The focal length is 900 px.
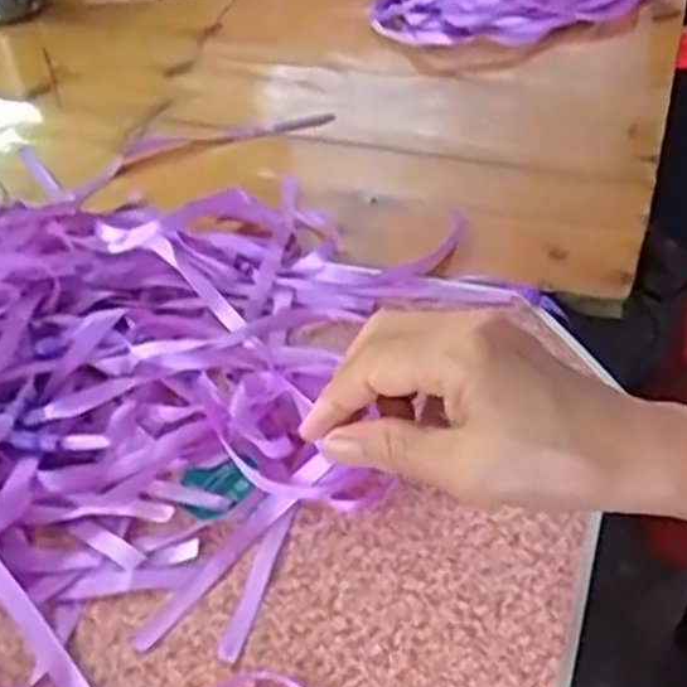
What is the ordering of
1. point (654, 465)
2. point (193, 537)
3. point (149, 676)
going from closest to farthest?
point (654, 465) < point (149, 676) < point (193, 537)

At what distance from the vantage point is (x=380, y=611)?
1.279ft

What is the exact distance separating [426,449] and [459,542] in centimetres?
8.2

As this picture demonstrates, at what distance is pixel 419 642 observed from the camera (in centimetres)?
37.7

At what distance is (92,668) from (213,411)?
0.13 metres

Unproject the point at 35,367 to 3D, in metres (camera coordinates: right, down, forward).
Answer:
(-0.159, 0.013, 0.483)

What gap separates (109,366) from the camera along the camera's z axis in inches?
19.67

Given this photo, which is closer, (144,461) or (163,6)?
(144,461)

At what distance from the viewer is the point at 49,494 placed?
440mm

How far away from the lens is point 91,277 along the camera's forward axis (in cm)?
54.1

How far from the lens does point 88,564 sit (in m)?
0.41

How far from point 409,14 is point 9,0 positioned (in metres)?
0.36

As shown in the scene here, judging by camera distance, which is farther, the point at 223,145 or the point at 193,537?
the point at 223,145

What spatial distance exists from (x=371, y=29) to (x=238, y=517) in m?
0.52

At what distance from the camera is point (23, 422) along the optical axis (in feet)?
1.51

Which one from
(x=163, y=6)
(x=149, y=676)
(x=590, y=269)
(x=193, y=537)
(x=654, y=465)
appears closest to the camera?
(x=654, y=465)

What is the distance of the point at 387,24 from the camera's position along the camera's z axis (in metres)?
0.80

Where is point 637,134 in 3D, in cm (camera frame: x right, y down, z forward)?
(21.0, -15.0, 63.1)

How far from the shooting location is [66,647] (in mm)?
393

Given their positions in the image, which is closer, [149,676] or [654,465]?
[654,465]

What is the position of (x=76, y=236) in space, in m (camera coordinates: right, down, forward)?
(-0.162, -0.065, 0.566)

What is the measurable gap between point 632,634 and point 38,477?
0.84 metres

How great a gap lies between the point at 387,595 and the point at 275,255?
0.796 feet
